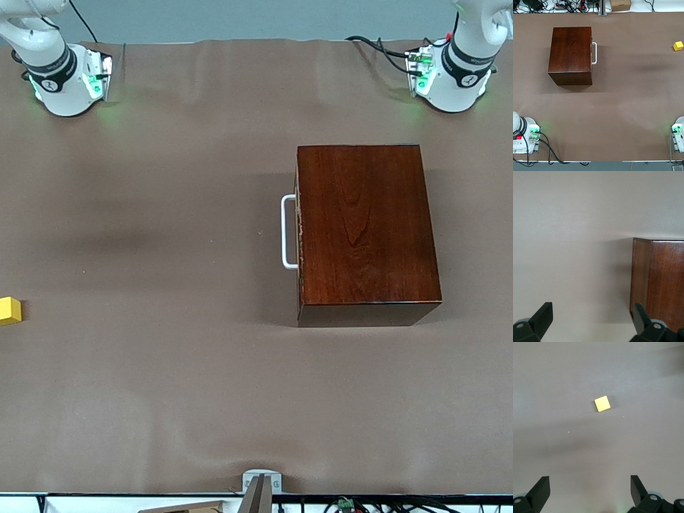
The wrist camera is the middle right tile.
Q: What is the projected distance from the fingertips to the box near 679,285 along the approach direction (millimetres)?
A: Only counting the approach direction, the box near 679,285 is forward of the fingertip plane by 238 mm.
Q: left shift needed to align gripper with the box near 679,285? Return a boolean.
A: false
